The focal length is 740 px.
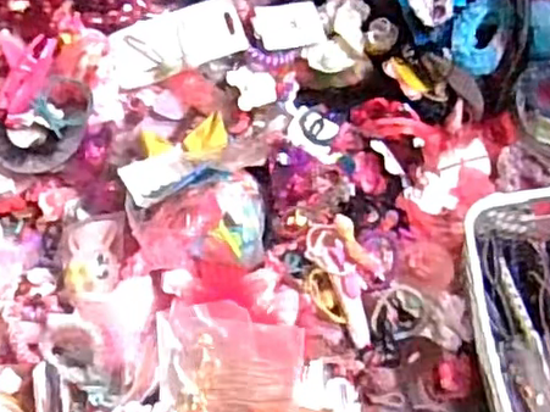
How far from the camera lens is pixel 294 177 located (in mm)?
679

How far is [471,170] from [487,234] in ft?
0.34

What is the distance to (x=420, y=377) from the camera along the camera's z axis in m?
0.69

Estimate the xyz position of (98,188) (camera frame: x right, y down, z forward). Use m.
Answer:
(-0.163, -0.016, 0.678)

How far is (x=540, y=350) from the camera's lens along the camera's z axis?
667mm

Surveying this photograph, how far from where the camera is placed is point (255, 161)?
674 millimetres

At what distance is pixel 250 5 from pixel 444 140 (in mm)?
238

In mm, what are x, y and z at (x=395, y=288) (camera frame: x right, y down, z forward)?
(113, 76, 710)

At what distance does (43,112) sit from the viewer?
2.257 ft

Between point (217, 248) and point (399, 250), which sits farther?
point (399, 250)

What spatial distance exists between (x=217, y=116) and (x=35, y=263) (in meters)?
0.22

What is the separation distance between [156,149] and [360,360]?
0.27m

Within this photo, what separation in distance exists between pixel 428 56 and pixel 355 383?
338 mm

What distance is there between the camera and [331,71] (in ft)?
2.42

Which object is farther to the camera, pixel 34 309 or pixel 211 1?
pixel 211 1

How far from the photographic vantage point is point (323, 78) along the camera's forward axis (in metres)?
0.75

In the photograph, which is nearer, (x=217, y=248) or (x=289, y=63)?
(x=217, y=248)

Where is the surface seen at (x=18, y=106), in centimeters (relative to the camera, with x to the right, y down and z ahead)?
(-24.1, -9.4, 68.3)

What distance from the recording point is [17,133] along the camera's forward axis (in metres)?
0.68

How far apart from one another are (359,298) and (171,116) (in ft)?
0.80

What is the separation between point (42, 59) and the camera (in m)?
0.68
